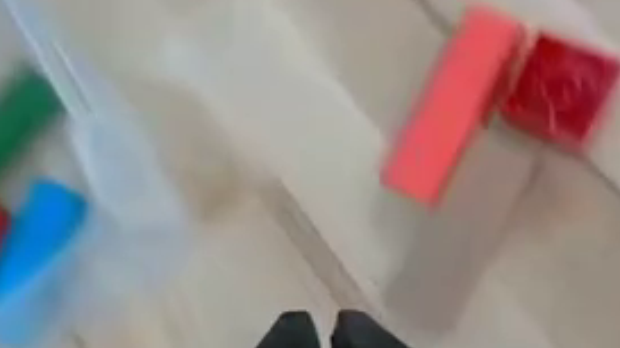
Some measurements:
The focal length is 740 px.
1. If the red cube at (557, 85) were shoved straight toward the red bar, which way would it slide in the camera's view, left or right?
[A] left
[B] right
A
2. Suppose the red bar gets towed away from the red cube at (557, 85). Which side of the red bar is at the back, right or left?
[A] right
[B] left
A
